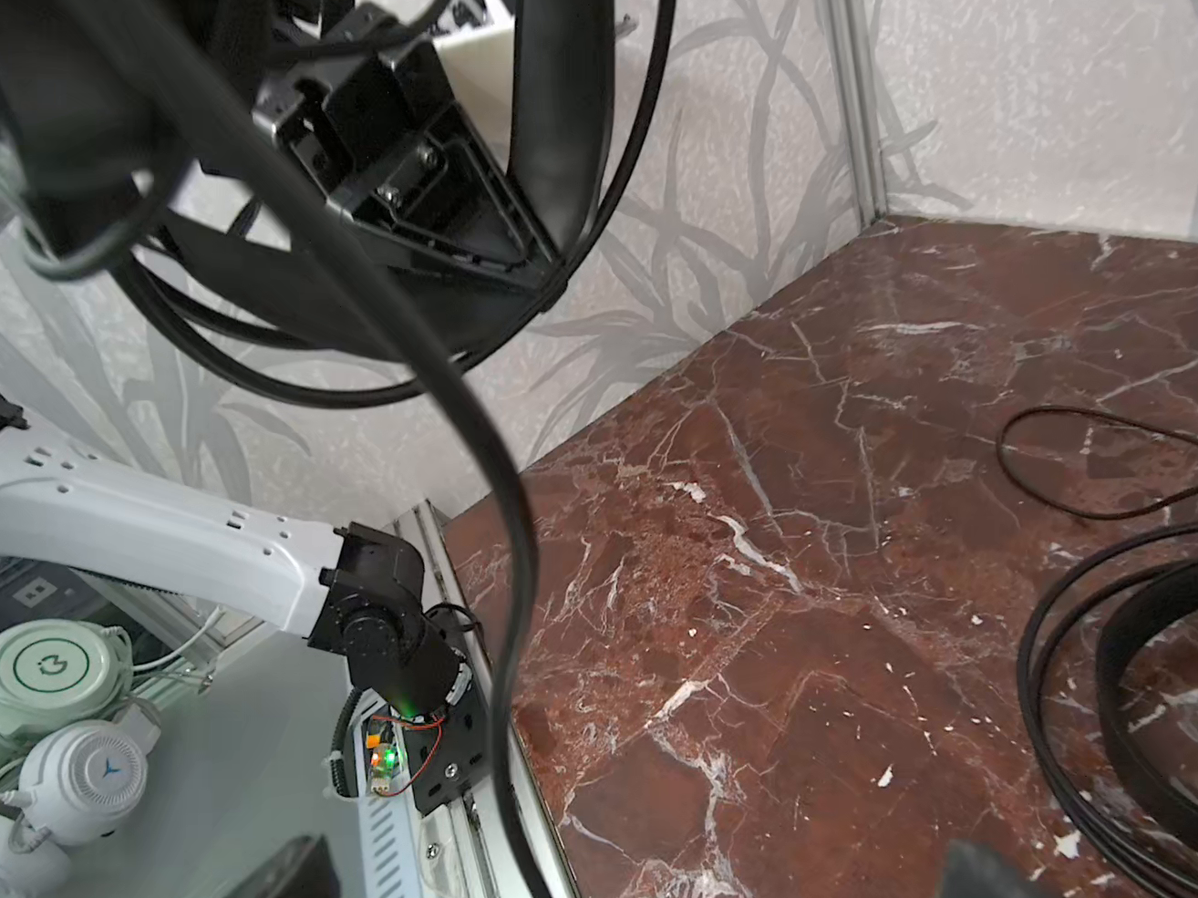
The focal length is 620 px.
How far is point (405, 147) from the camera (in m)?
0.24
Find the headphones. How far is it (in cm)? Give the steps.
Location: (81, 777)
Edge pixels: (22, 765), (87, 842)
Apparent span = sqrt((87 - 22)^2 + (842 - 765)^2) = 101 px
True span ≈ 8.2 cm
Distance = focal length * true span / apparent span = 620 * 8.2 / 101 = 50.3 cm
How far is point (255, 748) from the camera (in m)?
0.58
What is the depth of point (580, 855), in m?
0.39
